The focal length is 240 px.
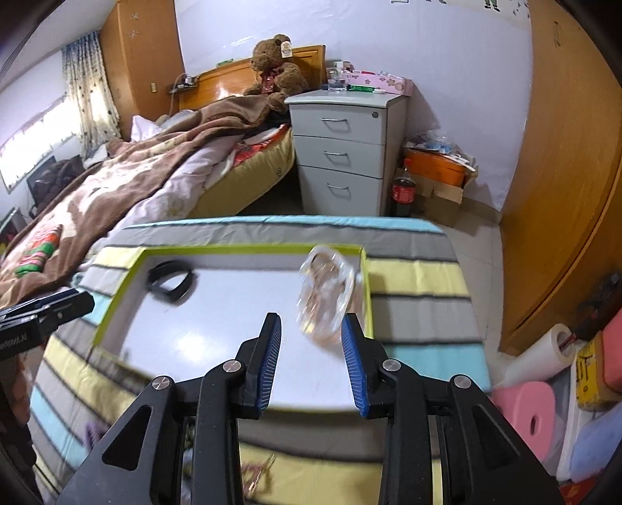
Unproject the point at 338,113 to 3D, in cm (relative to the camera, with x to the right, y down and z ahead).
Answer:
(10.3, -53.4, 74.3)

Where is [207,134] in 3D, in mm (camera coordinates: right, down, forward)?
(-372, -459, 726)

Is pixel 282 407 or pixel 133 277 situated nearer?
pixel 282 407

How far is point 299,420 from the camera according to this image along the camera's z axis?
155 mm

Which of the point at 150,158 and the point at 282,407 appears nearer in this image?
the point at 282,407

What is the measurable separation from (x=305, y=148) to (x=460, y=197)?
70.3 centimetres

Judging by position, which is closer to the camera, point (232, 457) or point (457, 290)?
point (232, 457)

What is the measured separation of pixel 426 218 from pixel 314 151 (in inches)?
25.07

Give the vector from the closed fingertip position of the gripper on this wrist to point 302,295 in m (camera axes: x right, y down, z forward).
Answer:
(-0.007, -0.008, 0.066)

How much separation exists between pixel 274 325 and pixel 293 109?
3.096 ft

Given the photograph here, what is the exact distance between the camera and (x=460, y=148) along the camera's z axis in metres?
0.94

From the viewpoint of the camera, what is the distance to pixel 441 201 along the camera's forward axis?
0.96 m

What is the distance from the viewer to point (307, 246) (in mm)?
240

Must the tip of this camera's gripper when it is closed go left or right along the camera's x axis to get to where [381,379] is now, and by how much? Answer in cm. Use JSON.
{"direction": "right", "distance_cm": 2.4}

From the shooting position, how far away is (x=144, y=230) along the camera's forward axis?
0.35 metres

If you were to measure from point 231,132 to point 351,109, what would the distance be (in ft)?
1.52

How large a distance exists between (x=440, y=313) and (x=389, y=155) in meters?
0.81

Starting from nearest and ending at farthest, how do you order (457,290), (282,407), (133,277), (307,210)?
(282,407) < (457,290) < (133,277) < (307,210)

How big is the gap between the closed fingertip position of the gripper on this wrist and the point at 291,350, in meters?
0.08

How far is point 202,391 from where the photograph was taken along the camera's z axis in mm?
62

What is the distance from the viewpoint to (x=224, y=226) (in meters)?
0.33

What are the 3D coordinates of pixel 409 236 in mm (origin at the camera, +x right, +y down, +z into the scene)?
(127, -31, 284)

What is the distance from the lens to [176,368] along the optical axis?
0.609 feet

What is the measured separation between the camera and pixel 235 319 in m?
0.22

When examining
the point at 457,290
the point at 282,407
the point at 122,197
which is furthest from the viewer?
the point at 122,197

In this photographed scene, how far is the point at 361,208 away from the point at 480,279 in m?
0.61

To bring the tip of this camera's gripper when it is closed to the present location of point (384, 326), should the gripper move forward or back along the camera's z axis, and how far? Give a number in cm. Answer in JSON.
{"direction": "forward", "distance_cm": 7.6}
